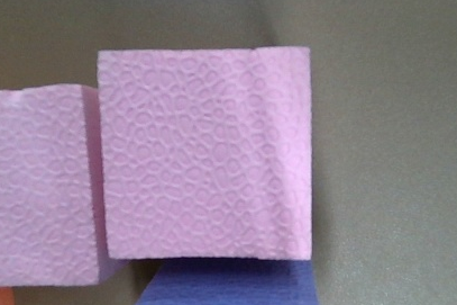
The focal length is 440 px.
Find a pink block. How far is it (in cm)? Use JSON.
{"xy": [207, 128], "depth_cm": 12.2}
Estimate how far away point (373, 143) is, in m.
0.184
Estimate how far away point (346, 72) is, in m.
0.182
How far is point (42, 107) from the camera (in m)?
0.125
